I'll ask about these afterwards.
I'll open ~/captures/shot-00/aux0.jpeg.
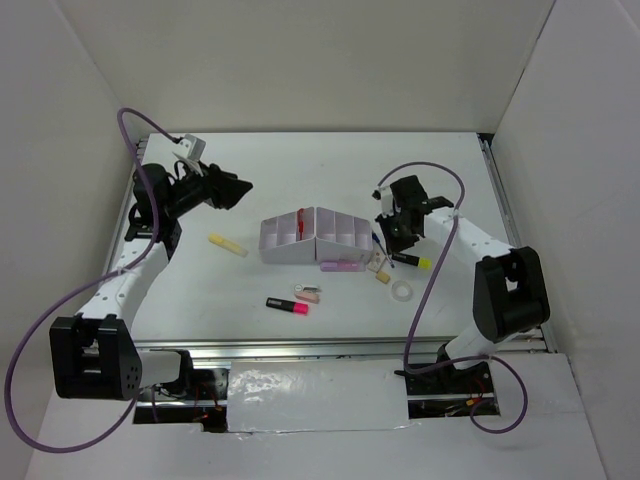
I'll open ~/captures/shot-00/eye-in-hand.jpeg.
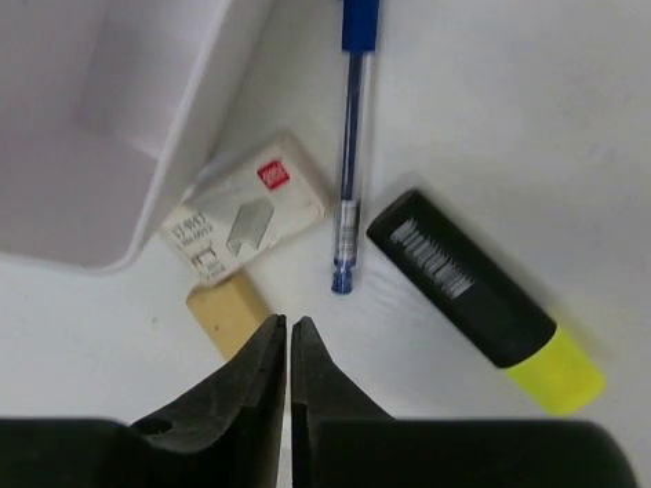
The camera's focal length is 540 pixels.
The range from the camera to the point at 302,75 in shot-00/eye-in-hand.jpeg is 6.8 inches.
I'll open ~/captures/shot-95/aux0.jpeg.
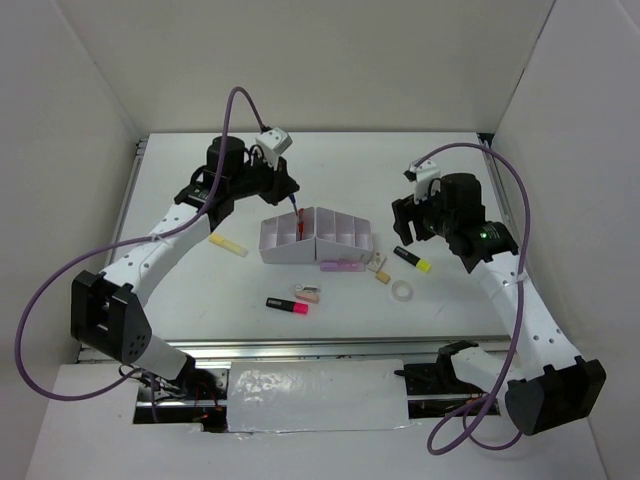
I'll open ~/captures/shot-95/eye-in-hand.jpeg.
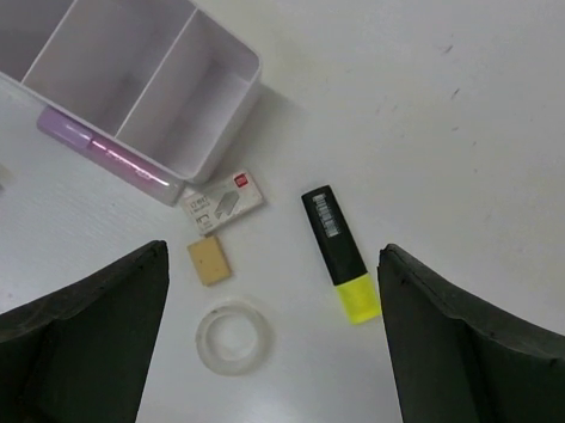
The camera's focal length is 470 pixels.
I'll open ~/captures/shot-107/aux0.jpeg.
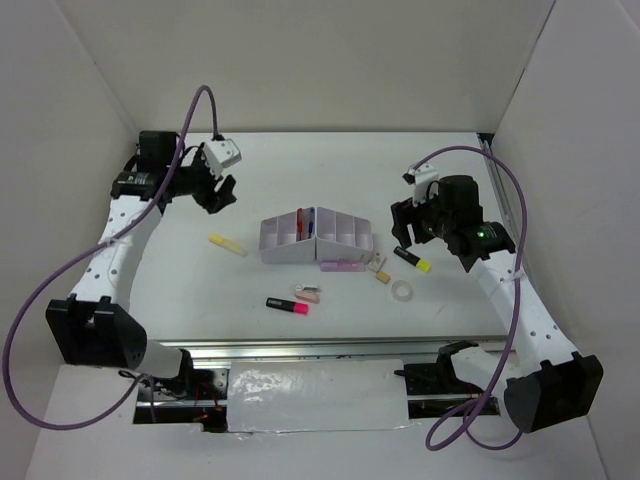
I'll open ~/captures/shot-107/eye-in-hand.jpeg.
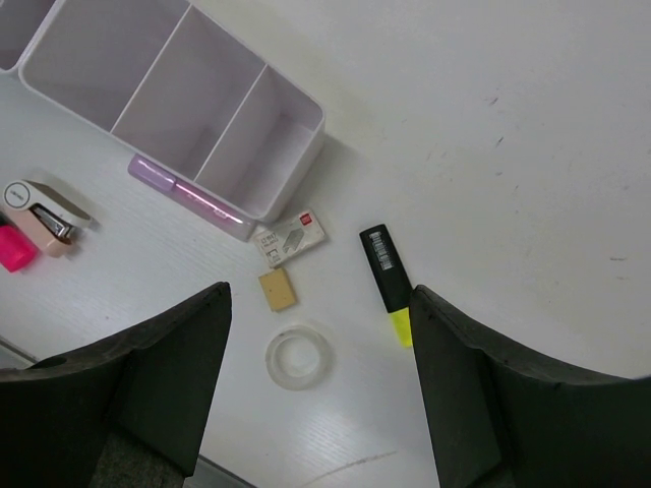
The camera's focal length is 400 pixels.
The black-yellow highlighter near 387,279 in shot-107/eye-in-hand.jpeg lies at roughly 13.2 inches from the camera.
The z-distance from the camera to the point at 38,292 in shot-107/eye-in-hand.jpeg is 13.6 inches.
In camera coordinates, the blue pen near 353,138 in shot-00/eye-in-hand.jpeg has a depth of 6.9 inches.
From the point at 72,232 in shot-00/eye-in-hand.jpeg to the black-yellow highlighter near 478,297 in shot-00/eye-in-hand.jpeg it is 5.1 inches.
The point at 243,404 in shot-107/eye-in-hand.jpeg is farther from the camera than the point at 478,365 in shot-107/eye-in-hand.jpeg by 10.6 inches.
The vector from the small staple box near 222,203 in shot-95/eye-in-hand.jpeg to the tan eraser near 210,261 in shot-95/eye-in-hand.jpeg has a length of 1.7 inches.
